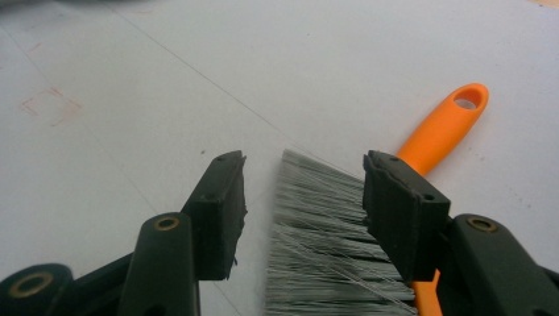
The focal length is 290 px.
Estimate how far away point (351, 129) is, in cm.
19.8
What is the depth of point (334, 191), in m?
0.171
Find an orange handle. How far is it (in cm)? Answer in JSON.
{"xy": [444, 127], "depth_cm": 18.3}
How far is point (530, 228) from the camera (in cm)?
15.4
